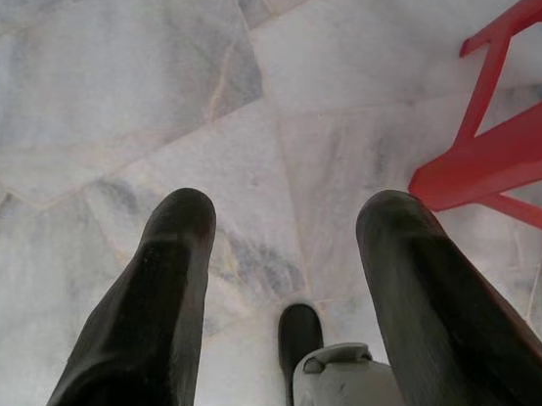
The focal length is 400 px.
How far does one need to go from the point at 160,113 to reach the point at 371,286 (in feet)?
2.25

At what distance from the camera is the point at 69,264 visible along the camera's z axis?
668mm

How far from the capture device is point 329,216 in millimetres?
693

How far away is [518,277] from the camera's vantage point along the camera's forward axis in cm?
68.9

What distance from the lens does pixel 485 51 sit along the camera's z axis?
75.2cm

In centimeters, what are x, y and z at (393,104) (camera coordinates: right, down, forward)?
(22.3, -18.0, 72.9)

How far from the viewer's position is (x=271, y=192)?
697 mm

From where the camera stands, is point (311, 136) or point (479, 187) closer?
point (479, 187)

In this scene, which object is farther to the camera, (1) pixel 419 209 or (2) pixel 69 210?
(2) pixel 69 210

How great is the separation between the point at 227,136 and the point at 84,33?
0.34 meters

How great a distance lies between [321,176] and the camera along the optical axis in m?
0.70

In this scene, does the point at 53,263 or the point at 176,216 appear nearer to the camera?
the point at 176,216

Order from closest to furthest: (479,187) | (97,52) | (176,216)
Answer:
(176,216), (479,187), (97,52)

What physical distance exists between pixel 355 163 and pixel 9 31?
694 millimetres

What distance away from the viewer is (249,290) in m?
0.67

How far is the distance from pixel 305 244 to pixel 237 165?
0.18 m

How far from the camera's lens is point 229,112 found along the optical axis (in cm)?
71.8

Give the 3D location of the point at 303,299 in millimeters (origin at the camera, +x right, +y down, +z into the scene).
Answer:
(54, 163, 671)

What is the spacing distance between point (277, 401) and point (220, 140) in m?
0.45

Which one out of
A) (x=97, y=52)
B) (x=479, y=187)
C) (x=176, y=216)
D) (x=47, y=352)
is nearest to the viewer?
(x=176, y=216)

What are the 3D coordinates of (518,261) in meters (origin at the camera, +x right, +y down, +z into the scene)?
(0.423, 0.101, 0.692)

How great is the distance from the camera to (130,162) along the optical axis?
2.294 ft

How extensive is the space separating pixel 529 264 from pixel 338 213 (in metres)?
0.34
